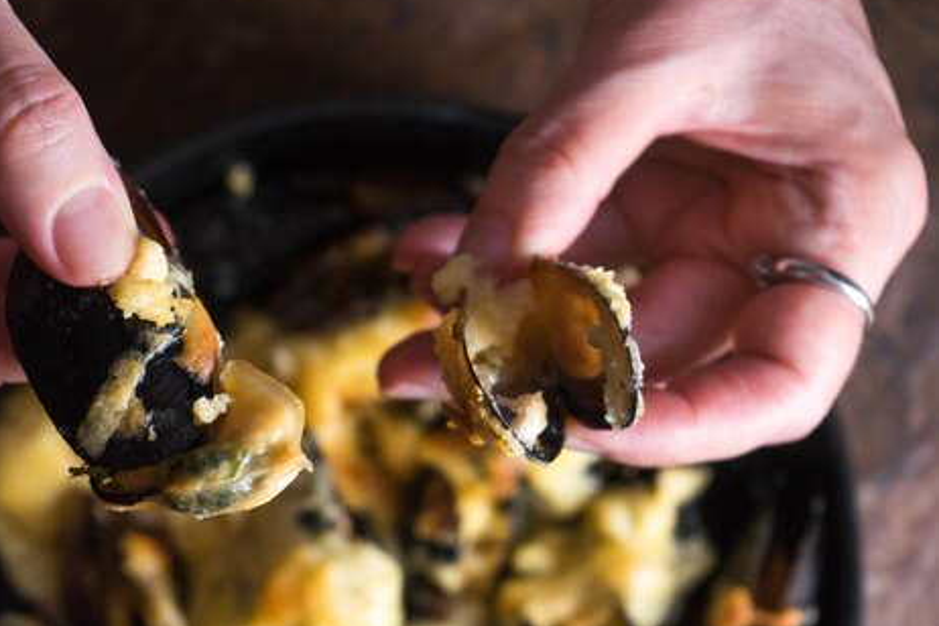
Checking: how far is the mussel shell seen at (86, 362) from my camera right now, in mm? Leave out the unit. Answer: 304
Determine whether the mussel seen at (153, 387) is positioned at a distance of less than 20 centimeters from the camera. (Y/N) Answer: N
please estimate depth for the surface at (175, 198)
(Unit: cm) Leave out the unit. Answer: 43.8
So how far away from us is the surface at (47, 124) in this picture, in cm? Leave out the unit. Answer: 29.6
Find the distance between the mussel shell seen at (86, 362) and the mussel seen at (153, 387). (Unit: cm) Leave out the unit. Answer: 1.1
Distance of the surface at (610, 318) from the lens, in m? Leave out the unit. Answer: 0.317
